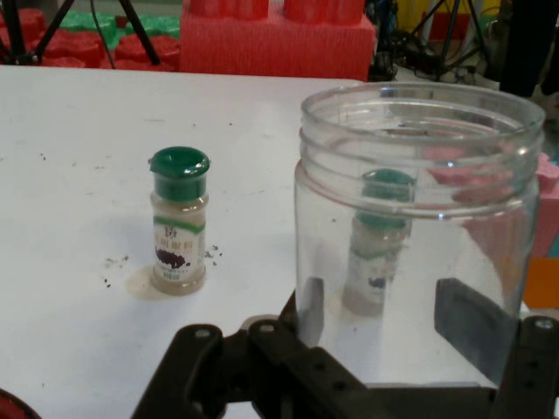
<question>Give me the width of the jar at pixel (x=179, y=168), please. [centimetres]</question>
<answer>3 cm.</answer>
